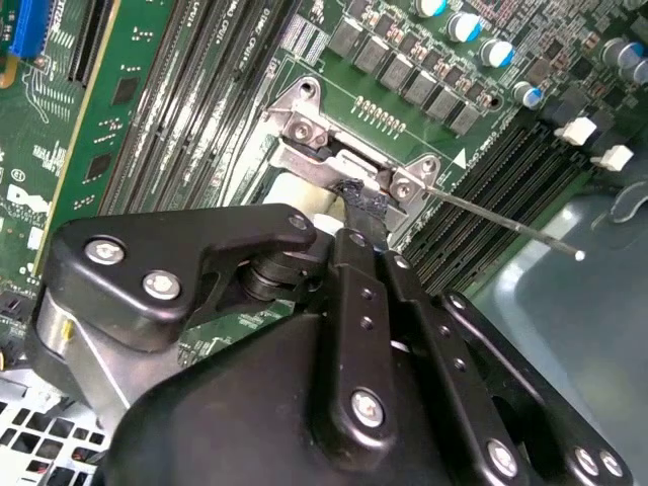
A string stretched from the spot at pixel [337, 83] to the spot at pixel [563, 21] would measure 0.078 m.
The picture puts the spot at pixel [371, 467] at a depth of 0.059 m.
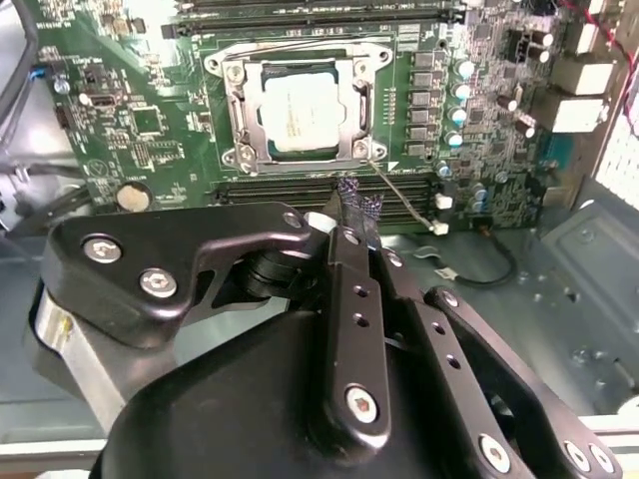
A string stretched from the spot at pixel [409, 392] to the spot at pixel [384, 142] would measure 0.190 m.
The picture puts the spot at pixel [505, 382] at a depth of 0.093 m.
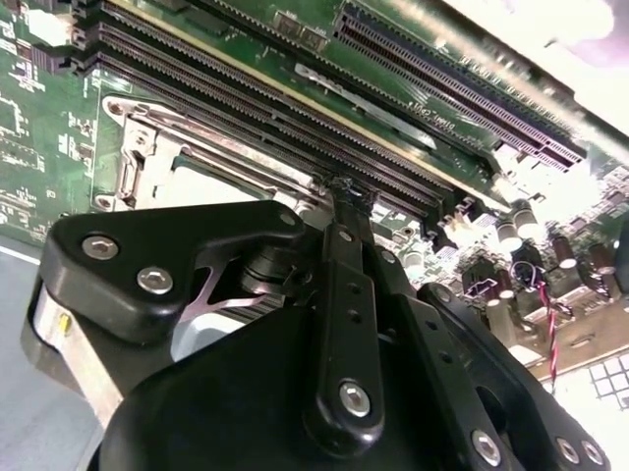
A string stretched from the spot at pixel [286, 110] to the spot at pixel [162, 306] would measure 0.087 m.
The picture puts the spot at pixel [286, 110] at a depth of 0.134 m.
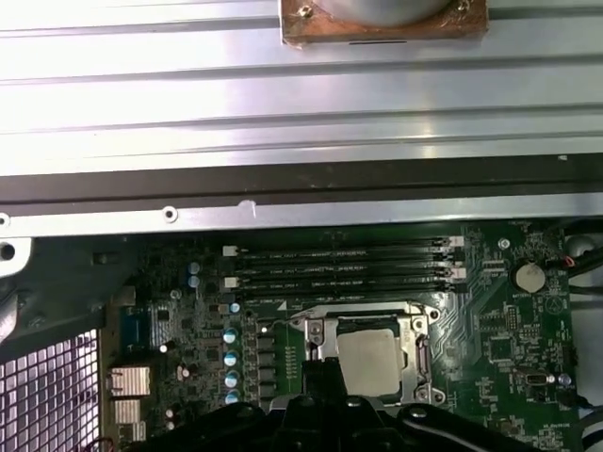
A string stretched from the spot at pixel [593, 290] to the spot at pixel [154, 330] would measure 0.317 m.
The picture puts the spot at pixel [334, 301] at a depth of 0.254 m.
